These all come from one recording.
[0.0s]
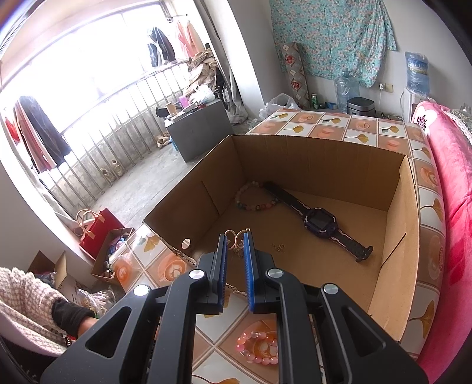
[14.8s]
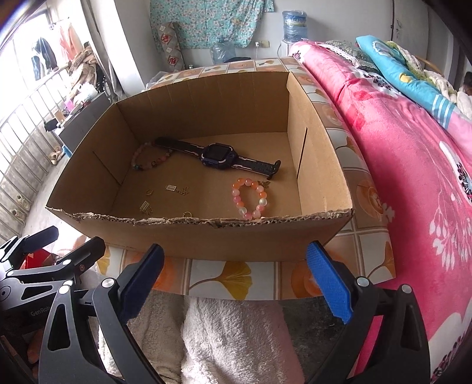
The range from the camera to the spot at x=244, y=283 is 177 mm.
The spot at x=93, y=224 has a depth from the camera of 128 mm.
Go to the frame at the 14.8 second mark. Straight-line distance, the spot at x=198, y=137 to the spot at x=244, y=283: 262 mm.
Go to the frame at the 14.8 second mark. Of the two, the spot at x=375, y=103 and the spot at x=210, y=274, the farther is the spot at x=375, y=103.
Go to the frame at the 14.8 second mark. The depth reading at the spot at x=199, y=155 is 290 mm.
